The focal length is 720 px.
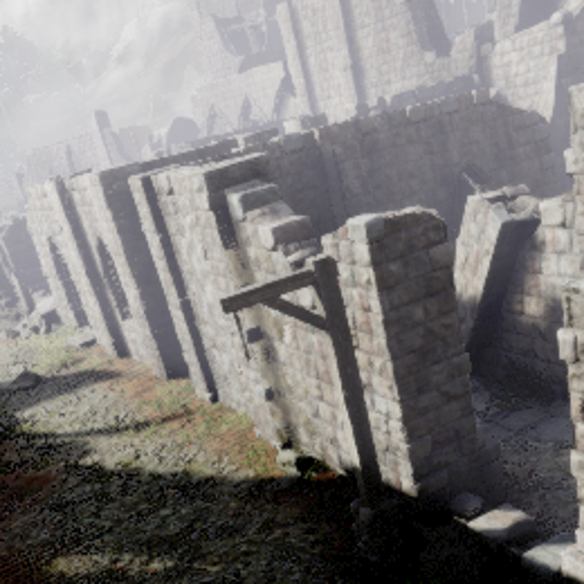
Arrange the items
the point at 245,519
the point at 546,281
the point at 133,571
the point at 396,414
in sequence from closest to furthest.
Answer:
the point at 396,414, the point at 133,571, the point at 245,519, the point at 546,281

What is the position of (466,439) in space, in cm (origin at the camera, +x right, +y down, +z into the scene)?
(273, 230, 1088)

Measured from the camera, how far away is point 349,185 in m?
20.8

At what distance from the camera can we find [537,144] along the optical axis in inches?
952

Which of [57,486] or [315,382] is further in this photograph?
[57,486]

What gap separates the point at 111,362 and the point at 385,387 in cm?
1856

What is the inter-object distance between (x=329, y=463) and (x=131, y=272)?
34.9ft

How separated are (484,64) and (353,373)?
29.4 metres

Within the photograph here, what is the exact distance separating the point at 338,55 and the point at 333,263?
3678 cm

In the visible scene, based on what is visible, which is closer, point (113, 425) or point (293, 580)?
point (293, 580)

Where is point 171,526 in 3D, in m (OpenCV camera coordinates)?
(-2.29, 4.46, 13.16)

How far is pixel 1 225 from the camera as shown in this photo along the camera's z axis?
135ft

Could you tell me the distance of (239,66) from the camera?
56.3 metres

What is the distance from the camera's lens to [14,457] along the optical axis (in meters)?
19.1

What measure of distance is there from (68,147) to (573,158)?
6150 cm

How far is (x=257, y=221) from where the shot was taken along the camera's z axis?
541 inches

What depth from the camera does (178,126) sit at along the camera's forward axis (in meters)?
64.6

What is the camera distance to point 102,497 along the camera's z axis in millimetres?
15137

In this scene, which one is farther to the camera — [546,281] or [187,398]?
[187,398]

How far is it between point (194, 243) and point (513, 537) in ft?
33.6

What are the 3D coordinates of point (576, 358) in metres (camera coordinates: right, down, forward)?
(2.73, 0.65, 6.79)

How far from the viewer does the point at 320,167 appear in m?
20.9

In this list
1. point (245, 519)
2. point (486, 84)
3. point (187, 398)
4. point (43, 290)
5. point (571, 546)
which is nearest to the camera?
point (571, 546)
